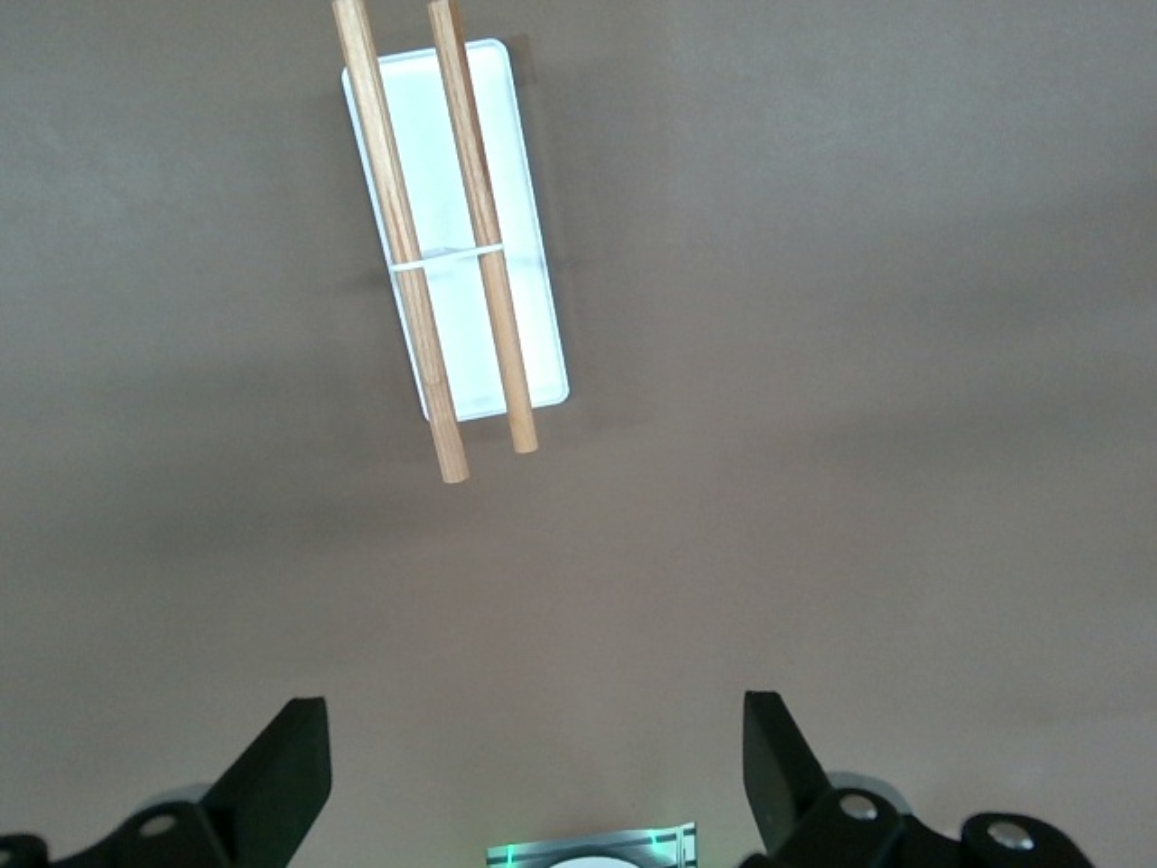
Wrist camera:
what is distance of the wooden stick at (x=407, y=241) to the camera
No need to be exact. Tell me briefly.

The camera sees the wooden stick at (x=407, y=241) at a depth of 35 centimeters.

